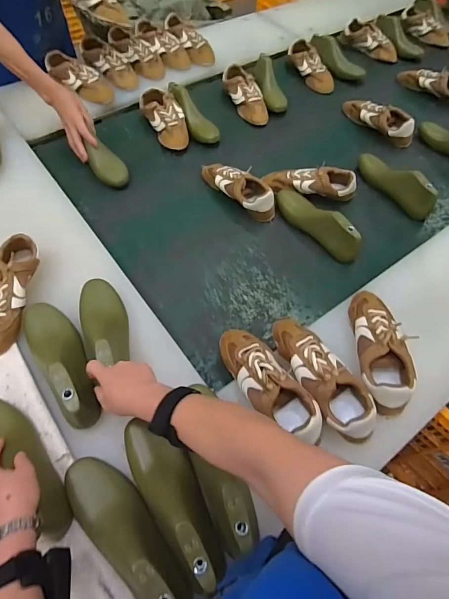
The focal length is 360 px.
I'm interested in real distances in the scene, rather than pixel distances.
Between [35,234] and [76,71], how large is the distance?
1.837ft

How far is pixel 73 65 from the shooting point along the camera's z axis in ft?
3.268

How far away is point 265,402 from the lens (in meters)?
0.557

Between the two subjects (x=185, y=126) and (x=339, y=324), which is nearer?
(x=339, y=324)

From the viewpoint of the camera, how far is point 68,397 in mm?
521

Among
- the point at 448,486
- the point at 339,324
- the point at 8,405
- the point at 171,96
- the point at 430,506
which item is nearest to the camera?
the point at 430,506

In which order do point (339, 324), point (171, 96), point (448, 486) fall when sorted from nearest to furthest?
point (339, 324), point (448, 486), point (171, 96)

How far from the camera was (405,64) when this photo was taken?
130.6cm

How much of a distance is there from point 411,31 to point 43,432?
1.815 metres

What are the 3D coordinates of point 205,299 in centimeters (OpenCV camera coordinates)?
(-4.2, 0.0, 76.2)

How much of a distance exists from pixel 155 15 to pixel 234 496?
1.515 meters

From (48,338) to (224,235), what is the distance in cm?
44.1

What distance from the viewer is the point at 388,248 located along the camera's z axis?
82.7 centimetres

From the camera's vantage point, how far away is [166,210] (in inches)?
35.37

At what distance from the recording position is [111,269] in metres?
0.730

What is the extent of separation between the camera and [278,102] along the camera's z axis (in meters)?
1.103

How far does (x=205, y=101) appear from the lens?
1.136 meters

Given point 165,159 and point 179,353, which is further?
point 165,159

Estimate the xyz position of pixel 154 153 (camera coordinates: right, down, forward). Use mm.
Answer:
(-193, -403, 990)

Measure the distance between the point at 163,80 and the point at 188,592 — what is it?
1253 millimetres

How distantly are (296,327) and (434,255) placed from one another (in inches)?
13.99

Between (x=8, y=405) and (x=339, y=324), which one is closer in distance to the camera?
(x=8, y=405)

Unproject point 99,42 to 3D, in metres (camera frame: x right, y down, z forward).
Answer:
(-0.384, -0.783, 1.081)
